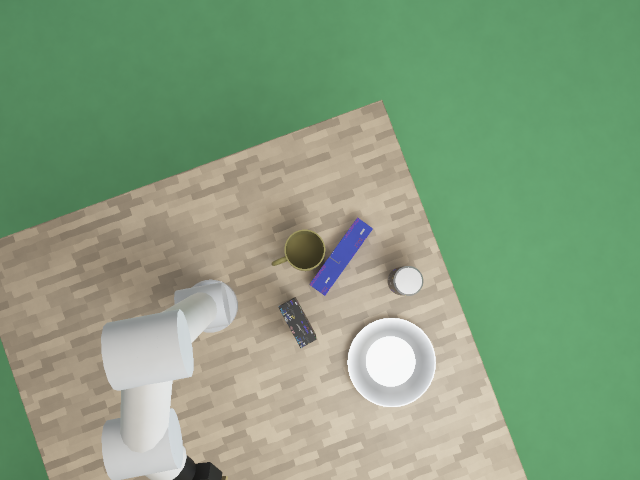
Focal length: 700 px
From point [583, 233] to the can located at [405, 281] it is 134 centimetres.
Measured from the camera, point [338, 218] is 165 centimetres away.
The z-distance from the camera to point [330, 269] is 161 centimetres.
